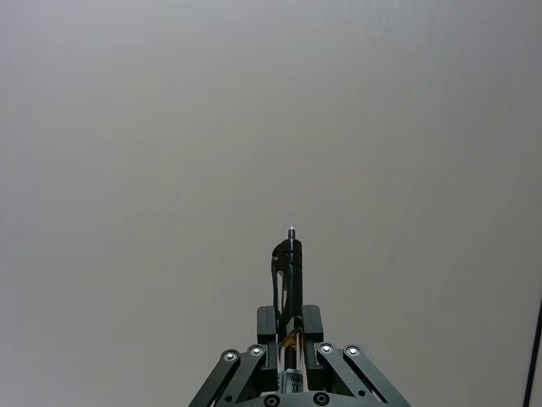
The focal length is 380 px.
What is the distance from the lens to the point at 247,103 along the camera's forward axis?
0.350 meters

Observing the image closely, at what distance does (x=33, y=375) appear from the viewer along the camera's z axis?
1.379 feet

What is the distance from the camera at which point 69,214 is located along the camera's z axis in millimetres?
416

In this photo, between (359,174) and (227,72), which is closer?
(359,174)

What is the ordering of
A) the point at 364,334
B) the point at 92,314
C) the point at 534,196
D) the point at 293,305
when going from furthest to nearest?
the point at 92,314 → the point at 364,334 → the point at 534,196 → the point at 293,305

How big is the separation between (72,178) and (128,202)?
8.2 cm

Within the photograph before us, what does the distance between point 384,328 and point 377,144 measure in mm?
150

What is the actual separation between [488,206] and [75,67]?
44.1 centimetres

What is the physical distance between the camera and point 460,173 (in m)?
0.284

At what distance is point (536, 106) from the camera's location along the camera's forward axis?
0.883 ft

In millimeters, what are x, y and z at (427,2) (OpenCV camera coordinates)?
(127, -163, 300)

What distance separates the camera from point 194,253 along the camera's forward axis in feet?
1.182

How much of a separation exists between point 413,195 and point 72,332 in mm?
375

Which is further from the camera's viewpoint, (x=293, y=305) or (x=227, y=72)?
(x=227, y=72)

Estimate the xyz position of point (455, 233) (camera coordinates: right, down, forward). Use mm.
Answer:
(142, 23, 283)

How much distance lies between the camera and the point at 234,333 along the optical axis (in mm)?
341

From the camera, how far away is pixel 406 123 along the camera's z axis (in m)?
0.300

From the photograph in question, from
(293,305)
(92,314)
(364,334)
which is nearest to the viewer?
(293,305)

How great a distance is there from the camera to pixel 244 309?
33.9 centimetres

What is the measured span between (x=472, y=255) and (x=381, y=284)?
0.234 feet

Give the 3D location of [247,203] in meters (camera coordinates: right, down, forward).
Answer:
(-0.021, 0.000, 0.344)

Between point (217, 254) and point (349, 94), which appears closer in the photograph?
point (349, 94)

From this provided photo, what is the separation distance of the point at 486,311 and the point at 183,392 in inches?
10.91
